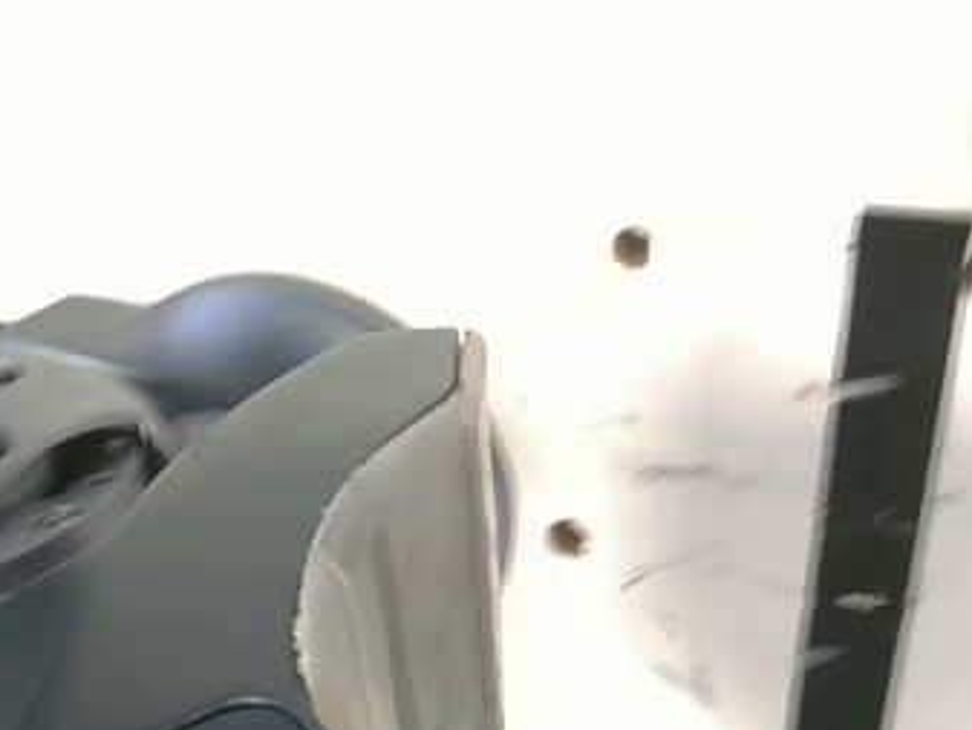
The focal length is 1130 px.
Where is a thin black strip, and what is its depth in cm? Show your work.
Position in the image: (907, 252)
Edge pixels: (824, 502), (920, 520)
Size in pixels = sqrt((920 - 824)^2 + (520 - 502)^2) = 98 px
True size: about 1.9 cm
Distance from the camera = focal length * true size / size in pixels = 1130 * 1.9 / 98 = 21.9 cm
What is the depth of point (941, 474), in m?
0.22
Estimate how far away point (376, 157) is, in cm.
22.7
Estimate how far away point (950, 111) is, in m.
0.19
